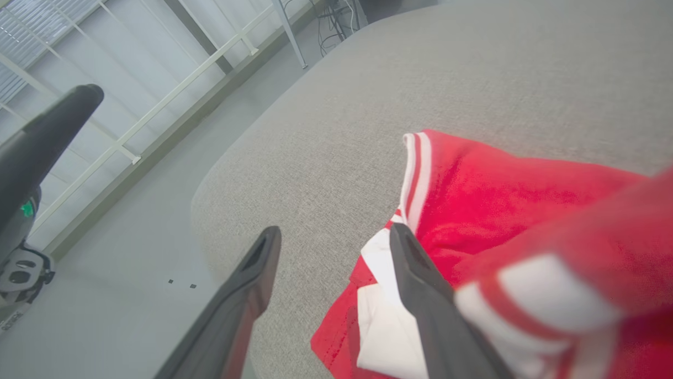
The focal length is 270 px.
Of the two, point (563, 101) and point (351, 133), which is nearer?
point (563, 101)

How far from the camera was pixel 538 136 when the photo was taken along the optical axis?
184mm

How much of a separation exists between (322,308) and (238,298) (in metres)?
0.138

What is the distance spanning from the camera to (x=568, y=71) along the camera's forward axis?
0.684ft

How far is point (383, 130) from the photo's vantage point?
0.288 metres

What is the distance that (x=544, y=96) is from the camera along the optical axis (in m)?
0.204

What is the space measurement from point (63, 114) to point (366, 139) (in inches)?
9.39

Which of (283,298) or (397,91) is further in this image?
(397,91)

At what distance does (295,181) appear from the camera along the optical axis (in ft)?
1.065

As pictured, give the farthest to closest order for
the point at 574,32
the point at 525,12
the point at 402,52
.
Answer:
1. the point at 402,52
2. the point at 525,12
3. the point at 574,32

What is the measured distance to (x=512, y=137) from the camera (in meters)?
0.194

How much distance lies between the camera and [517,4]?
0.332 meters

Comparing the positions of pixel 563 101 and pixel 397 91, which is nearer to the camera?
pixel 563 101

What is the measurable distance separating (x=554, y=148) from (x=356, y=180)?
5.84 inches

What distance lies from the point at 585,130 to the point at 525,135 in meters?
0.032

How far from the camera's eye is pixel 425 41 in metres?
0.387

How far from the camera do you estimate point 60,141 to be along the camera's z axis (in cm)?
10.1

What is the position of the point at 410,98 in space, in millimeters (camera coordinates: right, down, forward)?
(79, -97, 301)

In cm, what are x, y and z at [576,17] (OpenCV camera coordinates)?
(22.1, -15.9, 25.3)

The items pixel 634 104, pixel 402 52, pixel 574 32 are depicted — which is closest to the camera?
pixel 634 104

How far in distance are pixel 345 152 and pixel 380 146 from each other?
4.4 centimetres

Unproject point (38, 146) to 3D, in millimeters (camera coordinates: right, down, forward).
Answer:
(-111, -16, 96)

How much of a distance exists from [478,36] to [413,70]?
7.8cm
